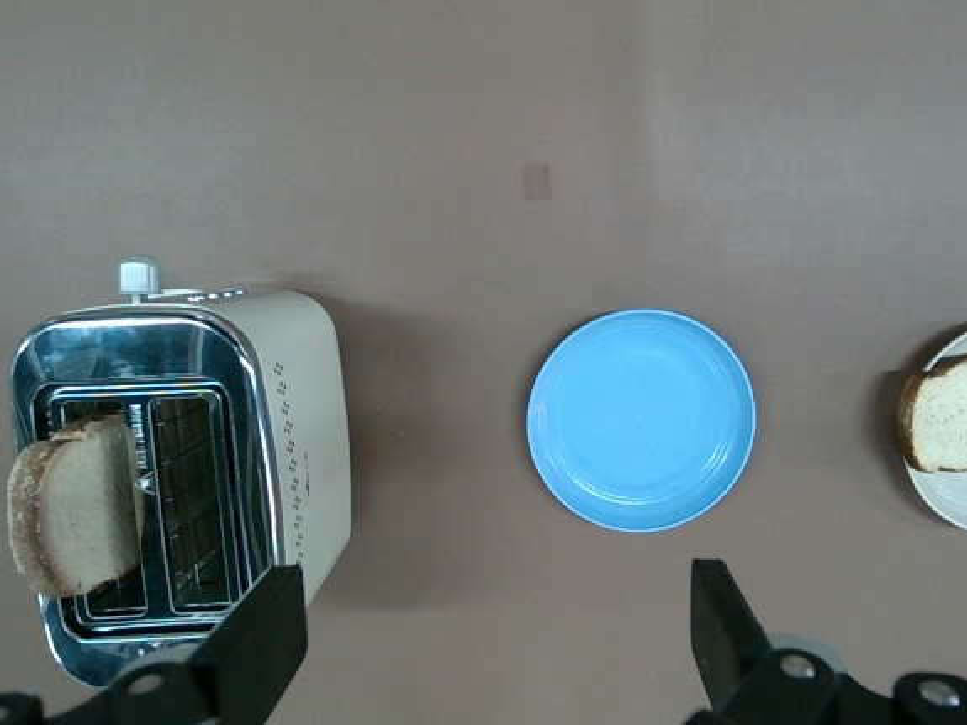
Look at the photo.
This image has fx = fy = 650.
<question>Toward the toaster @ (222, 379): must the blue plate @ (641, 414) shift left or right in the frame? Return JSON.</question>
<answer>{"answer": "left"}</answer>
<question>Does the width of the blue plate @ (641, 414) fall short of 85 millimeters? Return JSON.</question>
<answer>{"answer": false}</answer>
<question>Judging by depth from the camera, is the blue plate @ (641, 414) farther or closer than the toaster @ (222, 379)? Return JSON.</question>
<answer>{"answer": "farther"}</answer>
